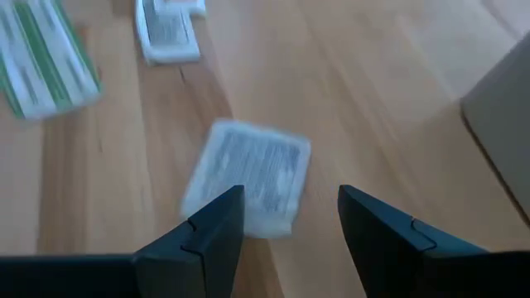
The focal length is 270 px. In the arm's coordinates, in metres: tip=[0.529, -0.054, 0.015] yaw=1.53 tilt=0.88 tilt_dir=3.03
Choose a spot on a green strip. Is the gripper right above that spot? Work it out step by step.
Green strip: pixel (45, 61)
Where the gripper would land: (291, 206)
Error right in the picture: about -0.131 m
Error up in the picture: about 0.072 m
Picture right, in the arm's axes = (cos(yaw), sin(yaw)) = (cos(1.53), sin(1.53)) = (0.041, 0.999)
Picture up, in the arm's axes = (-sin(yaw), cos(yaw)) = (-0.999, 0.041)
Move = error right * picture right + error up * picture up = -0.131 * (0.041, 0.999) + 0.072 * (-0.999, 0.041) = (-0.077, -0.128) m
Target = tip + move = (0.529, -0.054) + (-0.077, -0.128) = (0.452, -0.182) m
Distance to move = sqrt((-0.077)^2 + (-0.128)^2) = 0.149 m
Lined up (within 0.02 m)? 0.149 >= 0.02, so no
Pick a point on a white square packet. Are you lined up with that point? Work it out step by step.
White square packet: pixel (249, 175)
Where the gripper would land: (291, 206)
Error right in the picture: about -0.020 m
Error up in the picture: about 0.014 m
Picture right, in the arm's axes = (cos(yaw), sin(yaw)) = (cos(1.53), sin(1.53)) = (0.041, 0.999)
Picture up, in the arm's axes = (-sin(yaw), cos(yaw)) = (-0.999, 0.041)
Move = error right * picture right + error up * picture up = -0.020 * (0.041, 0.999) + 0.014 * (-0.999, 0.041) = (-0.015, -0.019) m
Target = tip + move = (0.529, -0.054) + (-0.015, -0.019) = (0.514, -0.073) m
Distance to move = sqrt((-0.015)^2 + (-0.019)^2) = 0.024 m
Lined up (within 0.02 m)? 0.024 >= 0.02, so no
